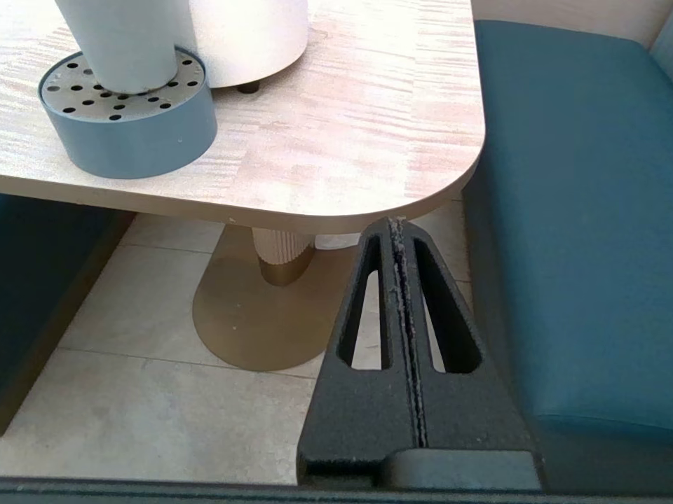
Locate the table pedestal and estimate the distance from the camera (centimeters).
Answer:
(279, 260), 105.4 centimeters

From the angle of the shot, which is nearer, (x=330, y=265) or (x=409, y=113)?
(x=409, y=113)

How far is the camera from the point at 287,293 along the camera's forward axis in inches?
42.73

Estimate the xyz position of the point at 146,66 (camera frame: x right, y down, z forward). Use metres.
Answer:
(-0.137, -0.134, 0.327)

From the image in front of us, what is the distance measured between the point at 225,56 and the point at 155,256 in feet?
2.916

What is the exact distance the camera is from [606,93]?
39.50 inches

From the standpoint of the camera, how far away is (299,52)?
439mm

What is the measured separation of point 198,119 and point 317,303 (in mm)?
756

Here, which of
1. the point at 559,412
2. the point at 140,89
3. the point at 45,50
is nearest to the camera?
the point at 140,89

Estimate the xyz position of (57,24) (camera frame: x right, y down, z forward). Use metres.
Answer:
(-0.305, -0.249, 0.497)

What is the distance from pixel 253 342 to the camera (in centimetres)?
100.2

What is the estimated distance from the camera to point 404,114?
1.266ft

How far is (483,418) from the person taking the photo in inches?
2.74

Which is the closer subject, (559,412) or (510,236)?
(559,412)

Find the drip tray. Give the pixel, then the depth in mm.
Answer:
(126,120), 308 mm

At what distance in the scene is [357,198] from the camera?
0.316 meters

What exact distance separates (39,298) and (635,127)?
4.158ft

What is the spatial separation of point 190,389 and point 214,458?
157mm

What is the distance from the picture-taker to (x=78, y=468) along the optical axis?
0.849 meters
